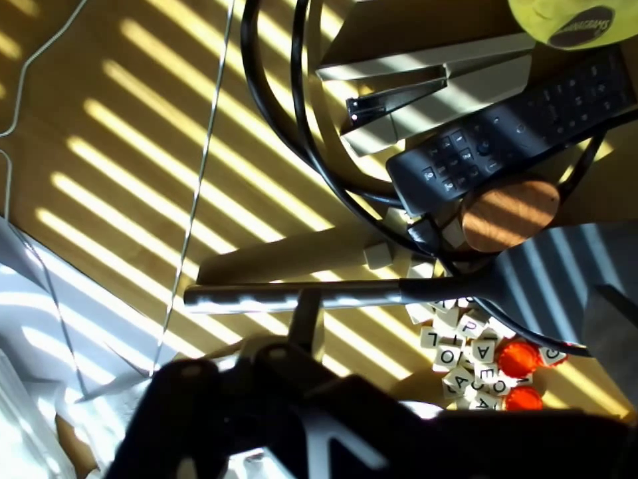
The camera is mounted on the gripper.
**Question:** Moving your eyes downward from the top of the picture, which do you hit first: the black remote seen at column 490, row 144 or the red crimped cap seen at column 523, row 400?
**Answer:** the black remote

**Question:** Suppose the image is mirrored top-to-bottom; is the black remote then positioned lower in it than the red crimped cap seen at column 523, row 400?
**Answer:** yes

